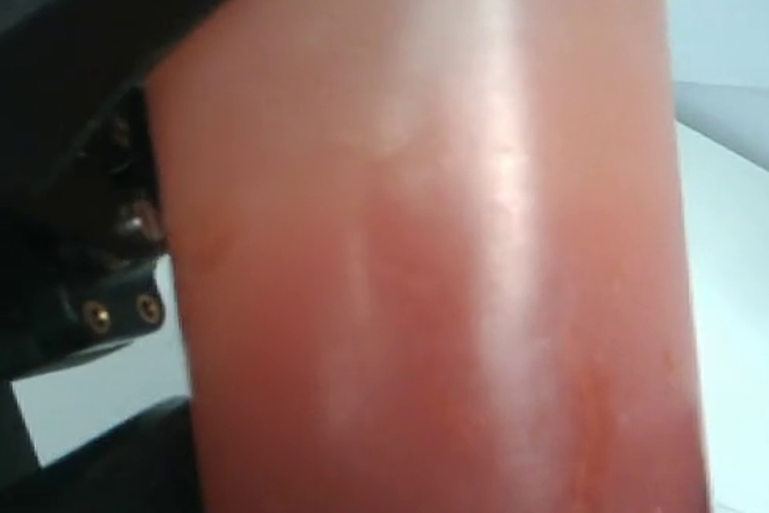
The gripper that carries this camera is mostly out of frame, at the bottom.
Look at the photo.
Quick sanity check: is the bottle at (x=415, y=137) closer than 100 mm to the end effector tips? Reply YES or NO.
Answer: YES.
